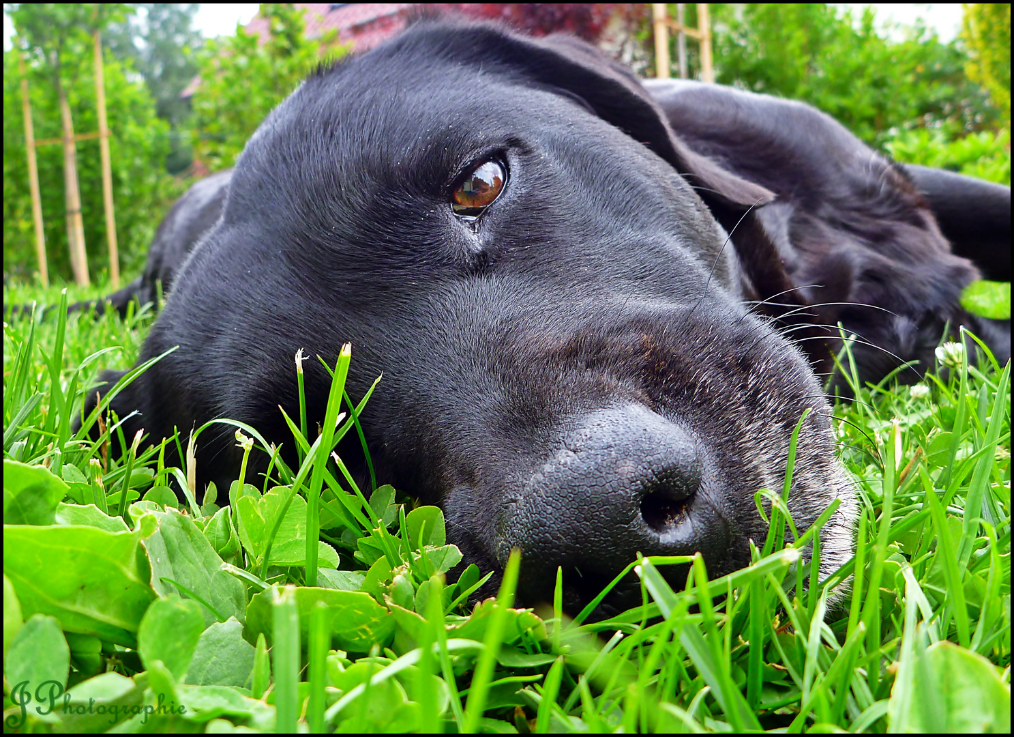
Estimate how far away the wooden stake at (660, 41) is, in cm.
346.0
